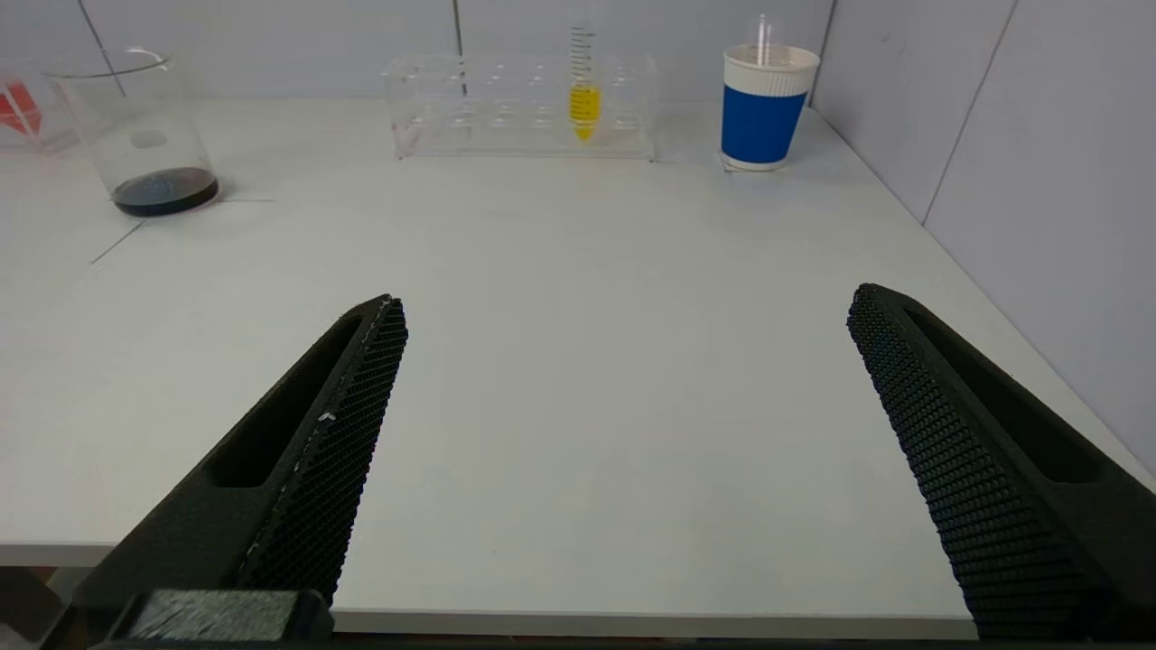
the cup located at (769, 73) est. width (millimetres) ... 64
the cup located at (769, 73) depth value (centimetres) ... 46.0
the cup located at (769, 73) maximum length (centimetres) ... 10.7
